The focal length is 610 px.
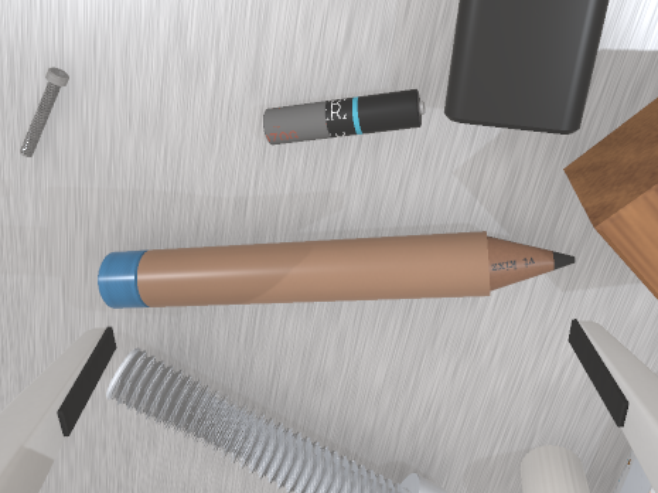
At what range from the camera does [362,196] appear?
0.608 ft

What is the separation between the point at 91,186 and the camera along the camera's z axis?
0.203 metres

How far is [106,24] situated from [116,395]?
11.9cm

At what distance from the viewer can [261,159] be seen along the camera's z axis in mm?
187

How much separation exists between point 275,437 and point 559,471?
0.309ft

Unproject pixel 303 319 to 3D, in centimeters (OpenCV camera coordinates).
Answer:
(-0.9, 2.5, 20.8)

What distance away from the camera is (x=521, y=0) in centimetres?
13.1

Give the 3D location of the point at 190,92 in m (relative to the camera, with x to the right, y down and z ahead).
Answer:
(-0.042, -0.046, 0.183)

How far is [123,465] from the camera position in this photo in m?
0.254

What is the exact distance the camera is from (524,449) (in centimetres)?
21.1

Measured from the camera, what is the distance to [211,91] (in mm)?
181

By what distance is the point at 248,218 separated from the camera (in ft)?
0.644

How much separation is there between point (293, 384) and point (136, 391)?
5.3 cm

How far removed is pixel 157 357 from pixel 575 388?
0.480 ft
